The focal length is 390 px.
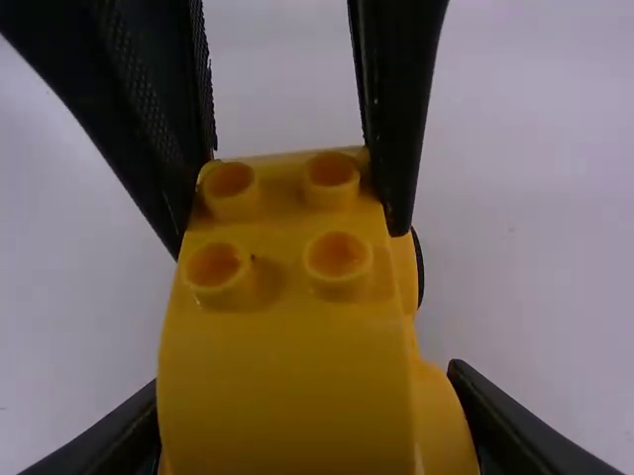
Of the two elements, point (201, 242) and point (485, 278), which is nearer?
point (201, 242)

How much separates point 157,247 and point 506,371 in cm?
11.9

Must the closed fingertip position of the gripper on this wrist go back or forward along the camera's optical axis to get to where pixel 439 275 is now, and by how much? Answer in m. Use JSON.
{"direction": "forward", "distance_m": 0.032}

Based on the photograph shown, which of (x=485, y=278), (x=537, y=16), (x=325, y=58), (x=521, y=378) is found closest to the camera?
(x=521, y=378)

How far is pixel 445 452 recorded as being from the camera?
67mm

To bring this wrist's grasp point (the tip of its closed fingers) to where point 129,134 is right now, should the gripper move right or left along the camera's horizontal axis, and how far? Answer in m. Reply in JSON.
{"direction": "left", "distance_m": 0.026}

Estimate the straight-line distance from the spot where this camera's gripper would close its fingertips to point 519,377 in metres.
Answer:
0.055

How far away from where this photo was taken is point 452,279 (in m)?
0.126

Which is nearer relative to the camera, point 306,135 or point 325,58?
point 306,135

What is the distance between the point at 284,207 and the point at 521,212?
0.115 meters

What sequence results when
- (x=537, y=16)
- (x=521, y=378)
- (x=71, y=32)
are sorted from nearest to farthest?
(x=71, y=32) → (x=521, y=378) → (x=537, y=16)

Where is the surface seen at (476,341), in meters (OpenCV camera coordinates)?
(0.046, 0.029, 0.112)

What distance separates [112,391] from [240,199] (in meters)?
0.080

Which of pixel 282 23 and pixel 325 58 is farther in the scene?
pixel 282 23

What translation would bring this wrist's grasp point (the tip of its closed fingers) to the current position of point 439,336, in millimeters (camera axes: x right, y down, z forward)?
(35, -7, 19)

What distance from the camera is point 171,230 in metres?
0.062

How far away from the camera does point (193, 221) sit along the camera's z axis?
0.205ft

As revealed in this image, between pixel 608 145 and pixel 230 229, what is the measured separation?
0.588 ft

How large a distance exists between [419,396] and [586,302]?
78 millimetres

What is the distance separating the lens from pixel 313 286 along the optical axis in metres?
0.053

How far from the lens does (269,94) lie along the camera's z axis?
20.1 centimetres

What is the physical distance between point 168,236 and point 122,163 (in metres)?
0.014

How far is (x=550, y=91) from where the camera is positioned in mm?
195

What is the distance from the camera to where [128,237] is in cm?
14.2

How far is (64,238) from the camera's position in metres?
0.143

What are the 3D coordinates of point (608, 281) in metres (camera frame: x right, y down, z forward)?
(0.093, 0.013, 0.124)

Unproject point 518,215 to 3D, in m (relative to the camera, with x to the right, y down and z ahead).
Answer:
(0.074, -0.010, 0.143)
